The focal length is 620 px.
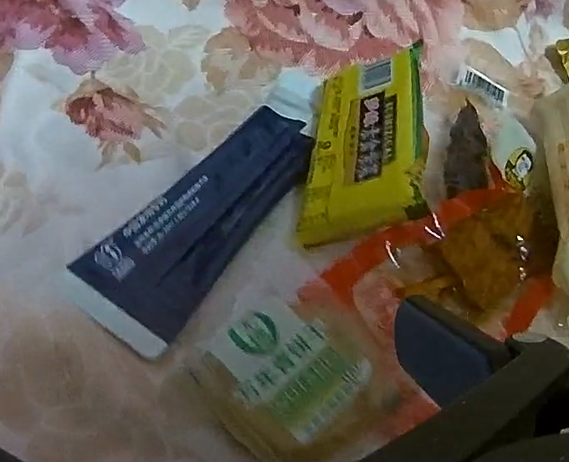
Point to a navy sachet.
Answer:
[194,219]

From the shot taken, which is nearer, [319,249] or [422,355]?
[422,355]

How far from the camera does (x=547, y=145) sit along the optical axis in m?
0.279

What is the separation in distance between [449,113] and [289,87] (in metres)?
0.087

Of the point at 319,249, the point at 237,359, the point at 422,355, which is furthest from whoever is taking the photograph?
the point at 319,249

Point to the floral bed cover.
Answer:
(35, 110)

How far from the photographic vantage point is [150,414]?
18.3cm

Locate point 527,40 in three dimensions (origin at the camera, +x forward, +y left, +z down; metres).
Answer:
(0.371, -0.161, -0.117)

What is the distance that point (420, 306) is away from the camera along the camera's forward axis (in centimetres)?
13.5

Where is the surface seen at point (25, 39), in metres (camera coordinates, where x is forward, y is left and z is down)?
(0.271, 0.123, -0.090)

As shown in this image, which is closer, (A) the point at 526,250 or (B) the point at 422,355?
(B) the point at 422,355

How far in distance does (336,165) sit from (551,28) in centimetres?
22.5

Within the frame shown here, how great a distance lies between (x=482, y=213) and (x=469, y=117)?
75 millimetres

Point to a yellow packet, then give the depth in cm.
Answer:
(361, 161), 24.9 cm

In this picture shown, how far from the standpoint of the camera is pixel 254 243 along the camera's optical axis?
0.245 meters

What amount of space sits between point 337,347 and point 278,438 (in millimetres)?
31

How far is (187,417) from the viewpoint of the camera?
18.5cm

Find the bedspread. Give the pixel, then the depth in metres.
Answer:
[52,43], 0.277 metres

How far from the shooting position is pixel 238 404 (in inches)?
6.65

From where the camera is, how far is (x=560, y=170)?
0.855 ft

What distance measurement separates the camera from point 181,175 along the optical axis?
24.4cm
